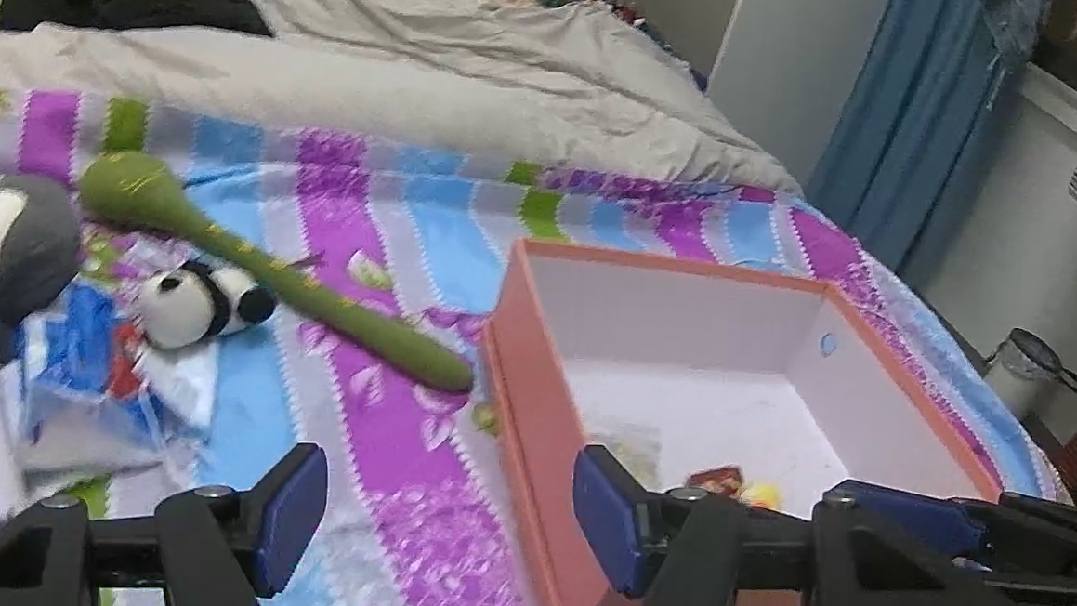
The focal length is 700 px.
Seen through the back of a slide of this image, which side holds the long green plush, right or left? right
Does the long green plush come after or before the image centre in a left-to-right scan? before
